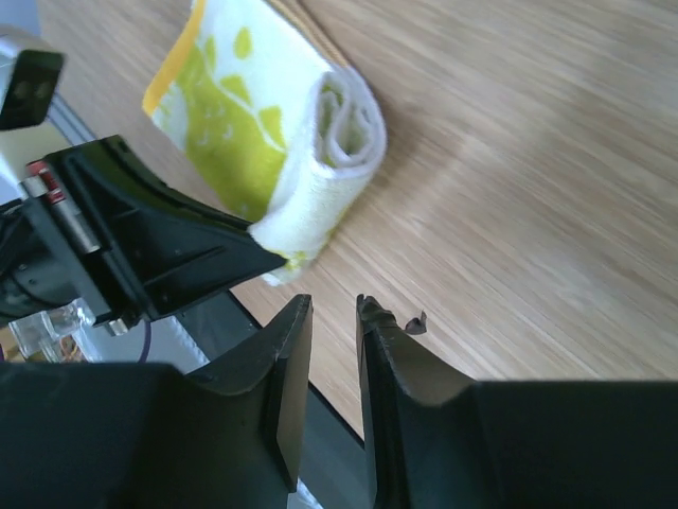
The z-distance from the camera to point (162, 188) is 24.2 centimeters.
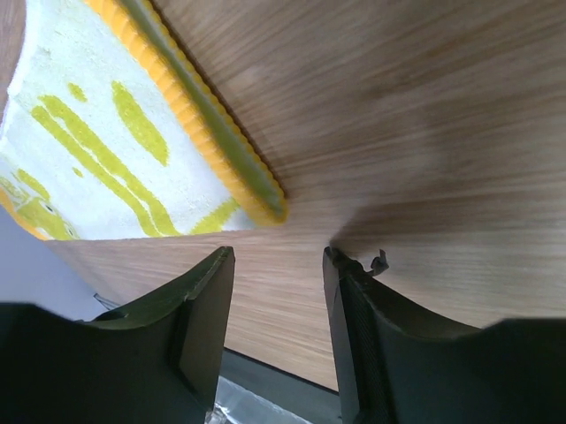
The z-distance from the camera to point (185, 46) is 11.5 centimeters.
